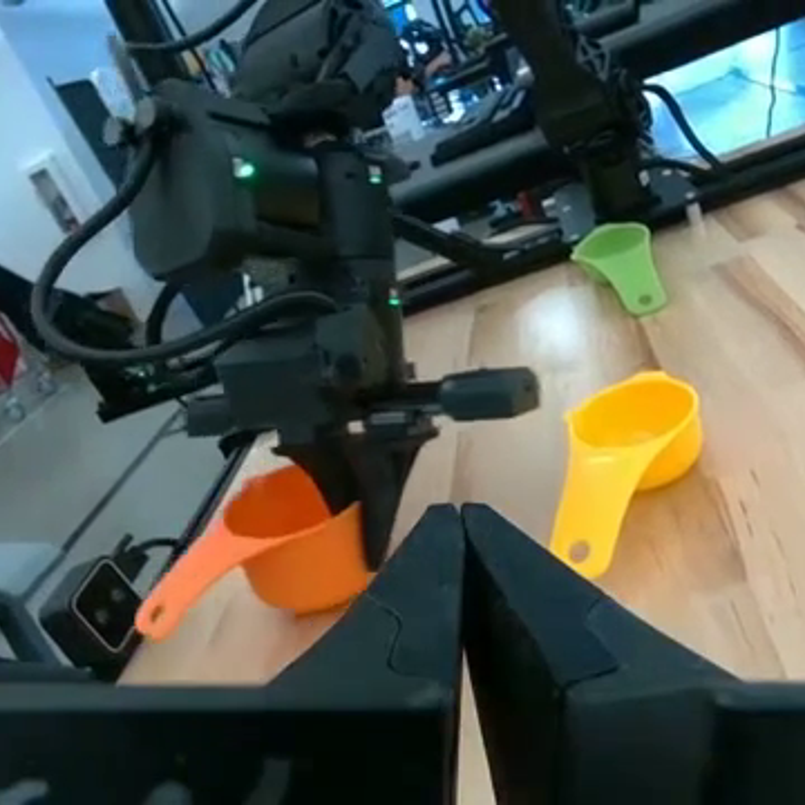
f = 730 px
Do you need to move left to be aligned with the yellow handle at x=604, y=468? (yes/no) No
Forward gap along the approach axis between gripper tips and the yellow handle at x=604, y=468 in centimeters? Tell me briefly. That'd be 21.2 cm.
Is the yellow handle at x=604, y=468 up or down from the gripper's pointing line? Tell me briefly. You'd move down.
